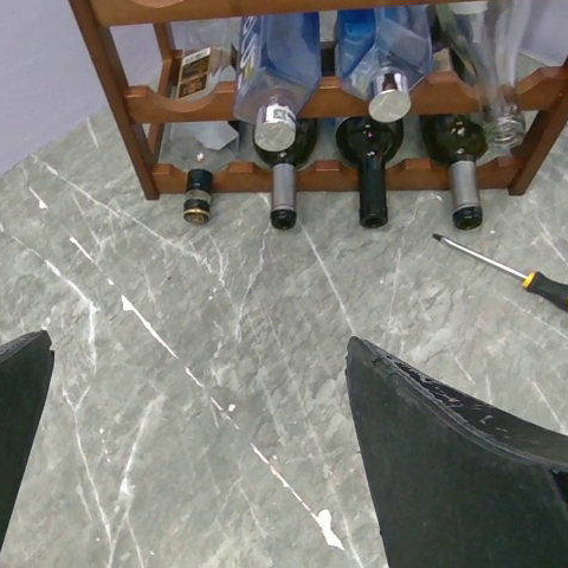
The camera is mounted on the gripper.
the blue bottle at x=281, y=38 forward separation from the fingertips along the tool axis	36 cm
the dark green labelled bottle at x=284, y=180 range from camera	56 cm
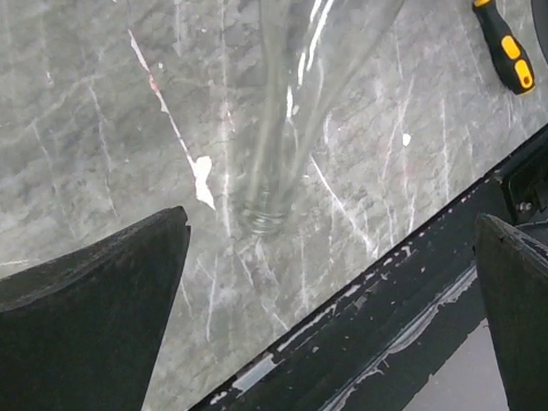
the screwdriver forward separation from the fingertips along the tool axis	29 cm
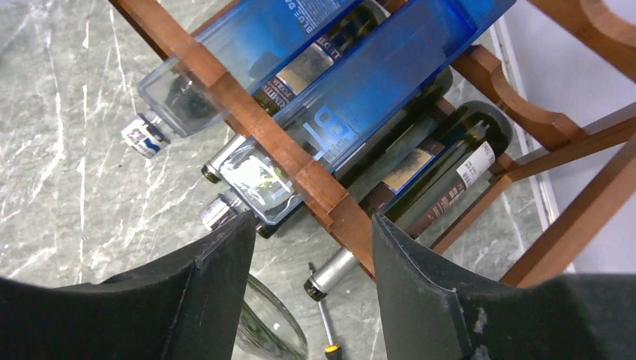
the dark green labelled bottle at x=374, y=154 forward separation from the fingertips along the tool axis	19 cm
